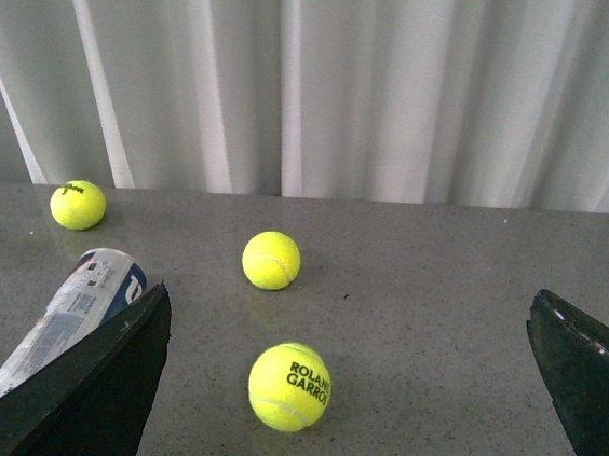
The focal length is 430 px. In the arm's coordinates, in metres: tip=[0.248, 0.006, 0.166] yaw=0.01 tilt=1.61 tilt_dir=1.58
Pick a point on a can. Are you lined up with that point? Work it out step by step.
Can: at (64, 321)
Spot straight below the gripper: below the image
Gap right in the image ~ -0.206 m
Gap up in the image ~ 0.178 m
Image right, in the arm's axes = (cos(yaw), sin(yaw)) = (cos(0.01), sin(0.01)) = (1.000, 0.010)
Image up, in the arm's axes = (-sin(yaw), cos(yaw)) = (-0.010, 1.000)
Move = gap right * image right + gap up * image up = -0.206 * (1.000, 0.010) + 0.178 * (-0.010, 1.000) = (-0.208, 0.176) m
Goal = tip + move = (0.248, 0.006) + (-0.208, 0.176) = (0.040, 0.182) m
Length of the move = sqrt((-0.208)**2 + 0.176**2) = 0.272 m
Lined up (within 0.02 m)? 0.272 >= 0.02, so no
